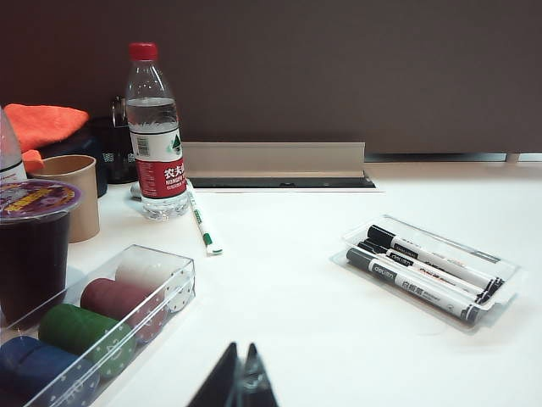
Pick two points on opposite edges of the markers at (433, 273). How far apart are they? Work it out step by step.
Real size ~ 13.5 cm
Edge pixels: (364, 241), (487, 299)
Size in pixels = sqrt((487 - 364)**2 + (299 - 241)**2) = 136 px
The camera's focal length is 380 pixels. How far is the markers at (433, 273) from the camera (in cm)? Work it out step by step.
Distance = focal length * real size / size in pixels = 380 * 13.5 / 136 = 37.7 cm
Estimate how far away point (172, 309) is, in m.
0.348
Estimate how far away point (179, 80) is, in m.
0.677
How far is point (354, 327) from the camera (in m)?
0.344
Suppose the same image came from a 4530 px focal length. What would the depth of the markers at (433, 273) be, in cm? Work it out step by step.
Distance = focal length * real size / size in pixels = 4530 * 13.5 / 136 = 449.7 cm
